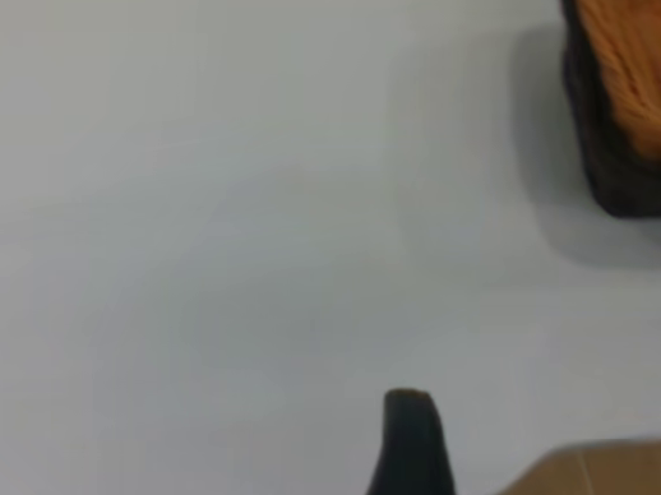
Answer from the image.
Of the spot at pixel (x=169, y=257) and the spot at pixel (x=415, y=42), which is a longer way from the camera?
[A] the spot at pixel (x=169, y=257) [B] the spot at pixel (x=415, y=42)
[B]
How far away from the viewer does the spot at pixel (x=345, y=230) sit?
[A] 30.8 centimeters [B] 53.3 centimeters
[B]
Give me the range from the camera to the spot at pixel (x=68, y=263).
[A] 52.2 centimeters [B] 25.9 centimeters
[A]
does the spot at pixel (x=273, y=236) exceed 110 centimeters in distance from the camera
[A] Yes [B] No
[B]
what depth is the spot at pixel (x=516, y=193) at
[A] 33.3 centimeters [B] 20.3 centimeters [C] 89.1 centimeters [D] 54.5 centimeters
[D]
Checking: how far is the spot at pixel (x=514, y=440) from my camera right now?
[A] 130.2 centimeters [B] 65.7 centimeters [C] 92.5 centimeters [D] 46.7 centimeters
[D]
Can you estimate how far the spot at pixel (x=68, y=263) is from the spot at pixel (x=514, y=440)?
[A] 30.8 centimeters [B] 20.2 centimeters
[A]
